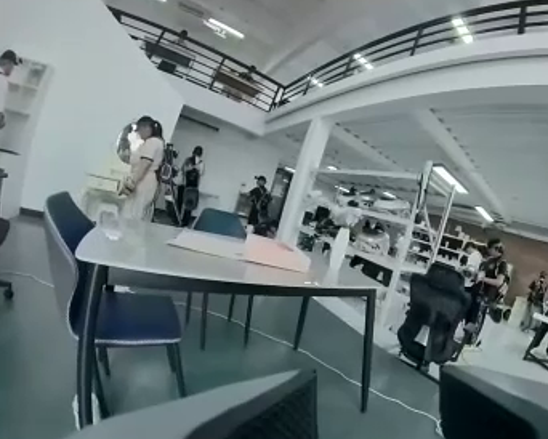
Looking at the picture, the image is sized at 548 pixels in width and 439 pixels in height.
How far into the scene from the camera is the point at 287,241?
3.602 metres

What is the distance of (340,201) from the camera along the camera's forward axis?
108.99 inches

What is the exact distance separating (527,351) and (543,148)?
10.359 ft

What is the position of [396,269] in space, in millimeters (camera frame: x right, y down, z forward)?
(1012, 422, 1827)

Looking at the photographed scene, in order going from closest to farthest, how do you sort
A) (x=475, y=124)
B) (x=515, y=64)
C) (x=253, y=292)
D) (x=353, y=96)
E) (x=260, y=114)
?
1. (x=253, y=292)
2. (x=515, y=64)
3. (x=475, y=124)
4. (x=353, y=96)
5. (x=260, y=114)

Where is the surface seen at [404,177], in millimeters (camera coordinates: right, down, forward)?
(1145, -424, 1979)

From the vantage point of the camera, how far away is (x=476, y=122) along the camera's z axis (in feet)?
6.913

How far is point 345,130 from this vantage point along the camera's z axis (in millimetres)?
4256

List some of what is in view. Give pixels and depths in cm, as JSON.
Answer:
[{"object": "pink paper", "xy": [271, 255], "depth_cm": 93.5}, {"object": "table", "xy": [159, 261], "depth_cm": 70.7}]

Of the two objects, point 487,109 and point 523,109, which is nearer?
point 523,109

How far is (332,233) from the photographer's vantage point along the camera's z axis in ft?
9.932

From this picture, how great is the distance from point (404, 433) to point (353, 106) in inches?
129.26

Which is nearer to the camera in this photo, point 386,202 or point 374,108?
point 386,202

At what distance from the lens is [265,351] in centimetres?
155.3

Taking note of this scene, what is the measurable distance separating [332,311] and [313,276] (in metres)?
1.810

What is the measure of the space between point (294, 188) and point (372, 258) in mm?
1759

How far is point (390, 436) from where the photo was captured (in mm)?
797

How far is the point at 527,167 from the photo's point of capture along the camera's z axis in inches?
85.40
